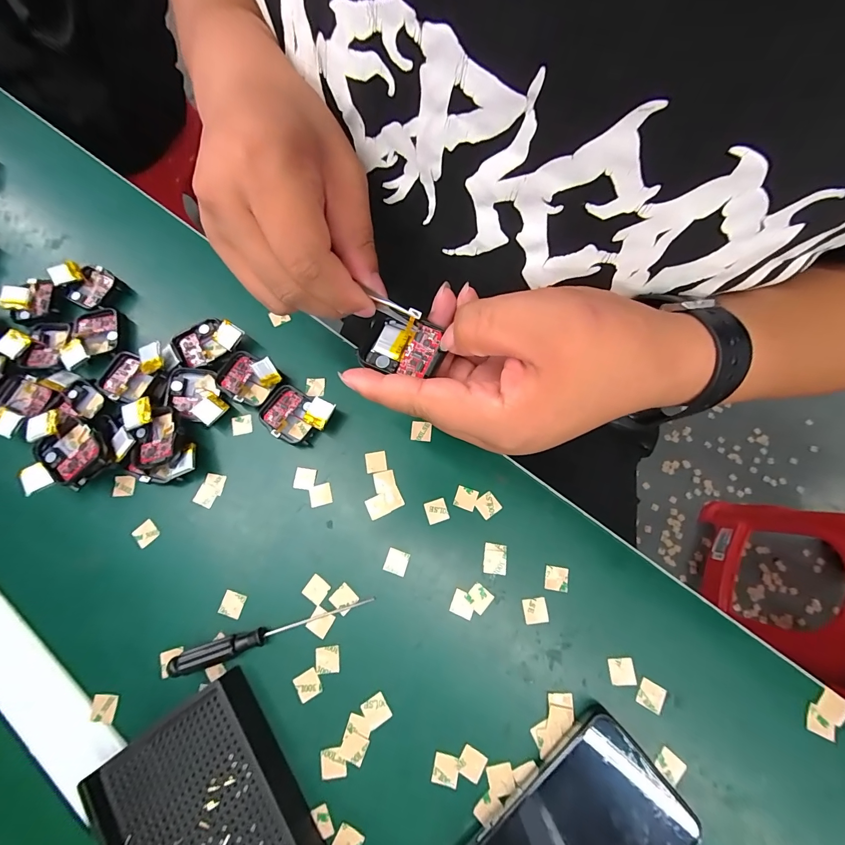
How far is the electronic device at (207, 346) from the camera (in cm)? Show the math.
Edge pixels: (178, 359), (237, 327)
Physical size parallel to the image plane ~ 5.5 cm
Size in pixels = sqrt((237 - 178)**2 + (359 - 327)**2) = 67 px
Focal length ~ 370 px
Depth = focal length * physical size / size in pixels = 370 * 5.5 / 67 = 30.4 cm
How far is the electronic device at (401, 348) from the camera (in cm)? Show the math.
Edge pixels: (365, 339), (444, 354)
Physical size parallel to the image plane ~ 4.3 cm
Size in pixels = sqrt((444 - 365)**2 + (354 - 339)**2) = 80 px
Depth = focal length * physical size / size in pixels = 370 * 4.3 / 80 = 19.9 cm
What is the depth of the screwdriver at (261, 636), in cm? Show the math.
Edge pixels: (171, 677), (373, 598)
Physical size parallel to the image plane ~ 14.4 cm
Size in pixels = sqrt((373 - 171)**2 + (677 - 598)**2) = 217 px
Depth = focal length * physical size / size in pixels = 370 * 14.4 / 217 = 24.6 cm
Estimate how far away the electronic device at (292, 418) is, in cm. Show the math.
Edge pixels: (265, 402), (323, 429)
Physical size parallel to the image plane ~ 4.9 cm
Size in pixels = sqrt((323 - 265)**2 + (429 - 402)**2) = 64 px
Depth = focal length * physical size / size in pixels = 370 * 4.9 / 64 = 28.3 cm
